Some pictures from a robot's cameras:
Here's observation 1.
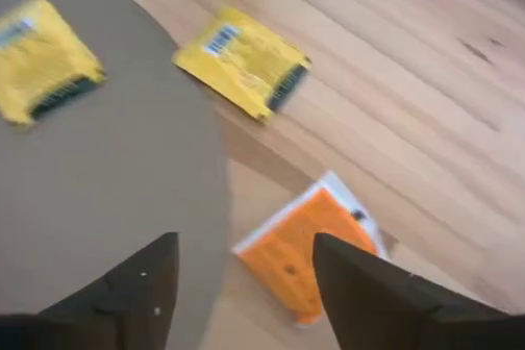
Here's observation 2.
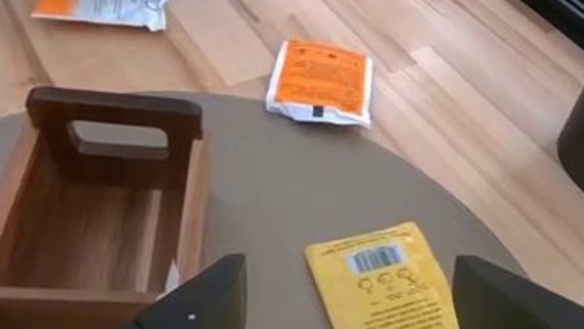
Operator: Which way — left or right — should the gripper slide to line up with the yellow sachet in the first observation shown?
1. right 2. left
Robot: 2
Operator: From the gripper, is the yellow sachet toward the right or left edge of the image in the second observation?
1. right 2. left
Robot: 1
